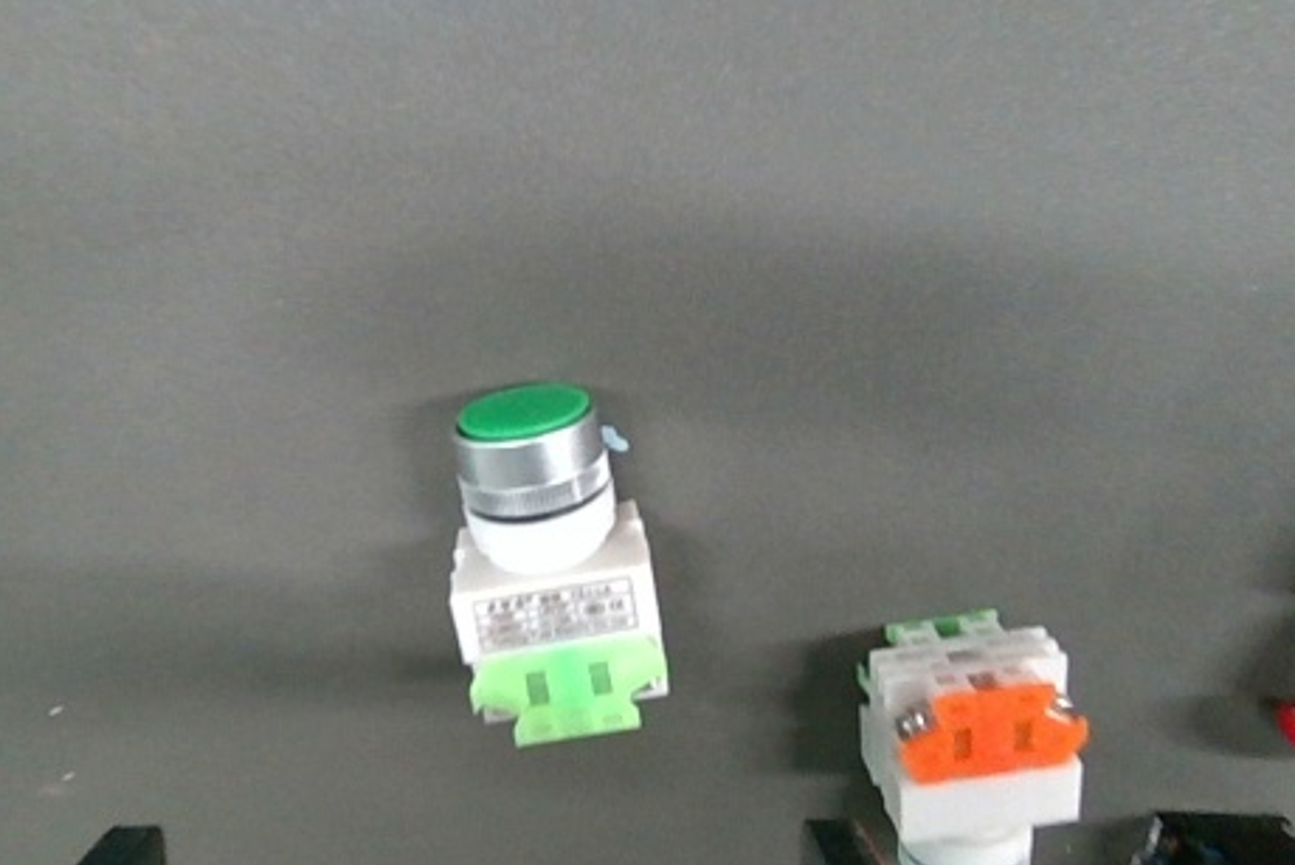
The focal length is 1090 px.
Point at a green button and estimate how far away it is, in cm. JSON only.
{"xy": [522, 412], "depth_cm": 19.7}
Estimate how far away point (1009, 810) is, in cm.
21.5
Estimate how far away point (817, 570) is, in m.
0.23
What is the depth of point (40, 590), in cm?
22.2
